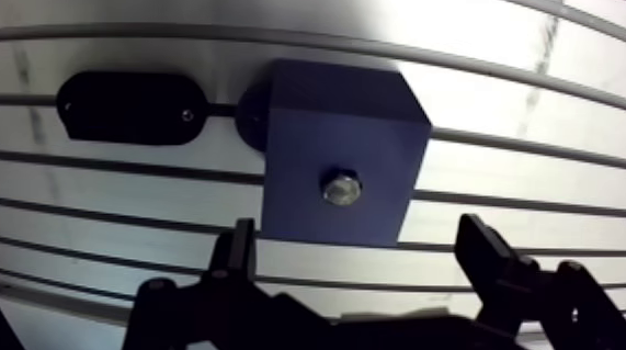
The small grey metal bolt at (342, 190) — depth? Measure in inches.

7.9 in

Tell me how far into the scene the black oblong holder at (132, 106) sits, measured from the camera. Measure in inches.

9.3 in

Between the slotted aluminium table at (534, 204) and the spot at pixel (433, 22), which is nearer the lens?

The spot at pixel (433, 22)

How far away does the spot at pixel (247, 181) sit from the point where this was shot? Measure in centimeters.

28.9 cm

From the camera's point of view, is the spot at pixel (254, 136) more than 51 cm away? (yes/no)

No

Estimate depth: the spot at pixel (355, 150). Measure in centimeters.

19.4 cm

